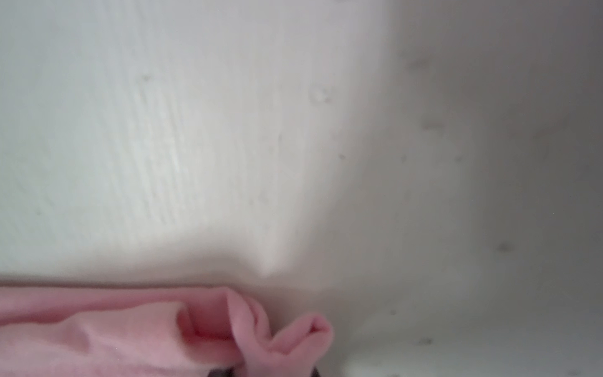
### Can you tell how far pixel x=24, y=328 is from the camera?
72 mm.

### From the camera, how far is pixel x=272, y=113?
53 mm.

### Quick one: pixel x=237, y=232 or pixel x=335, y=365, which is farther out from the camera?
Pixel x=335, y=365.

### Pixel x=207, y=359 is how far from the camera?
72 mm.

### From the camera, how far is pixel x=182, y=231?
67 mm.

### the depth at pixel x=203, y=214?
64 mm.

